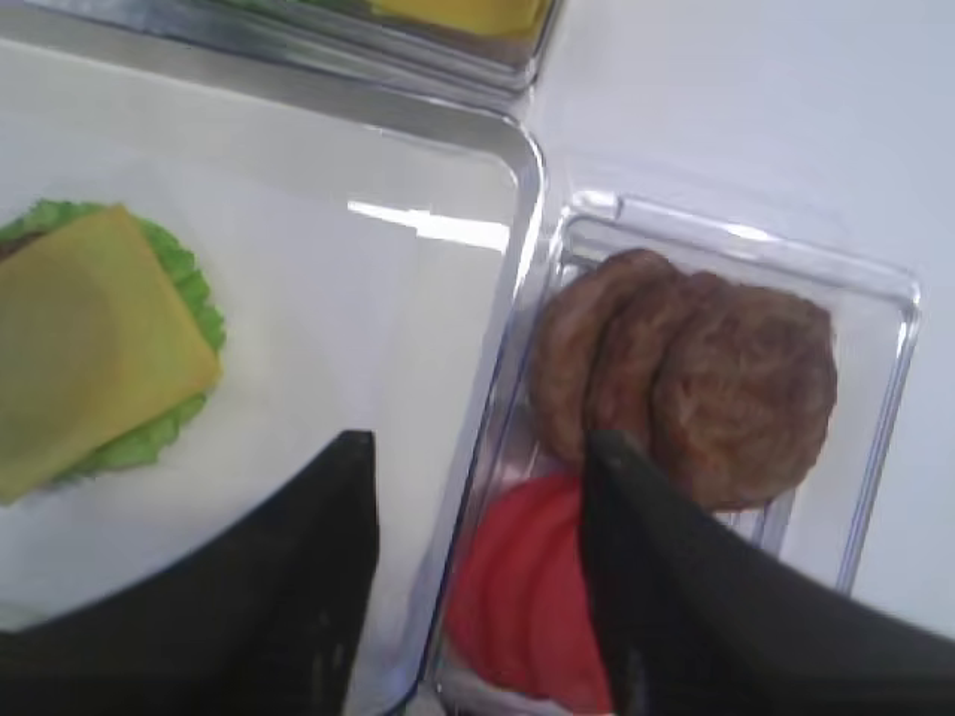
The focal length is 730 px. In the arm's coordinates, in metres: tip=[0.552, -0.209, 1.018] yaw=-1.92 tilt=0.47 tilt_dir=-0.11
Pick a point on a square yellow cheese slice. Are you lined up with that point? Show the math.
Square yellow cheese slice: at (82, 343)
Spot straight below the gripper: (525, 432)
Offset right in the picture ≈ -0.163 m
Offset up in the picture ≈ 0.032 m
Picture right, in the arm's axes = (cos(yaw), sin(yaw)) = (cos(-1.92), sin(-1.92)) = (-0.342, -0.940)
Picture up, in the arm's axes = (-sin(yaw), cos(yaw)) = (0.940, -0.342)
Move = offset right × picture right + offset up × picture up = -0.163 × (-0.342, -0.940) + 0.032 × (0.940, -0.342) = (0.086, 0.142) m
Target = tip + move = (0.552, -0.209) + (0.086, 0.142) = (0.638, -0.067) m
Distance to move = √(0.086² + 0.142²) = 0.166 m
Lined up (within 0.02 m)? 0.166 ≥ 0.02, so no
